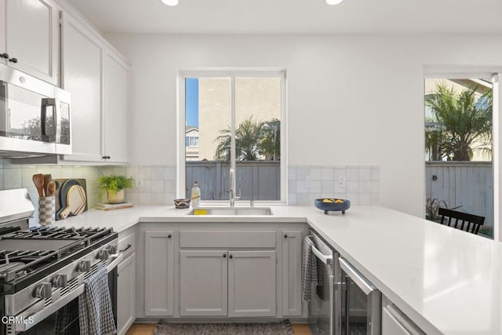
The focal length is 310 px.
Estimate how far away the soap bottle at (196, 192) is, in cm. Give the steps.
Endpoints: (196, 181), (195, 207)
Physical span ≈ 24.5 cm
Span in the image = √((196 − 195)² + (207 − 181)²) = 26 px
Distance = focal length × physical span / span in the image = 310 × 24.5 / 26 = 292.1 cm
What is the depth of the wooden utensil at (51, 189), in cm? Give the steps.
Endpoints: (51, 180), (50, 196)
Physical span ≈ 10.0 cm
Span in the image = √((51 − 50)² + (196 − 180)²) = 16 px
Distance = focal length × physical span / span in the image = 310 × 10.0 / 16 = 193.8 cm
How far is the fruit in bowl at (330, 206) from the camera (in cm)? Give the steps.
Endpoints: (314, 206), (350, 206)
Physical span ≈ 26.9 cm
Span in the image = 350 − 314 = 36 px
Distance = focal length × physical span / span in the image = 310 × 26.9 / 36 = 231.6 cm
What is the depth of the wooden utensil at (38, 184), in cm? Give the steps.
Endpoints: (38, 173), (39, 197)
Physical span ≈ 14.6 cm
Span in the image = √((39 − 38)² + (197 − 173)²) = 24 px
Distance = focal length × physical span / span in the image = 310 × 14.6 / 24 = 188.6 cm
